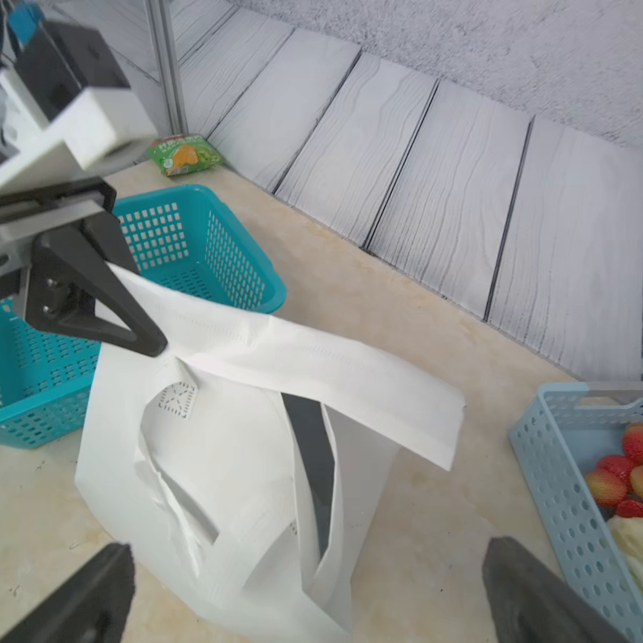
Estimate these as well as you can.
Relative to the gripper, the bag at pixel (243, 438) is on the left.
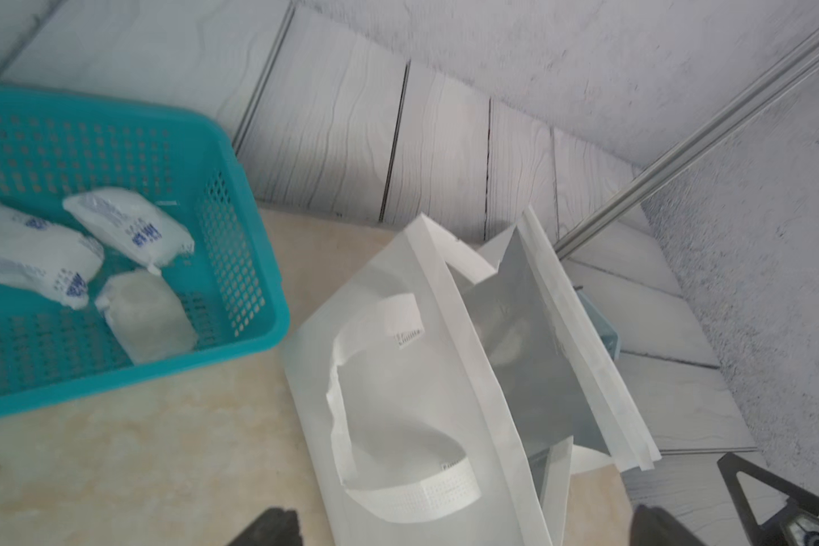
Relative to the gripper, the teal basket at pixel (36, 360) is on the left.
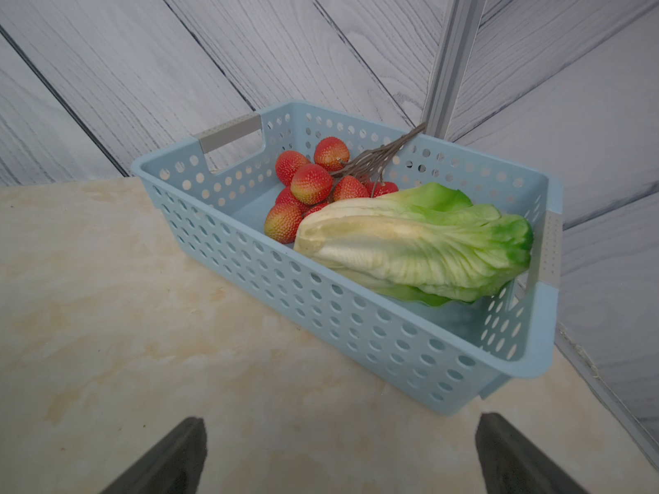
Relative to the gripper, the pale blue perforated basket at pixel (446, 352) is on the right.
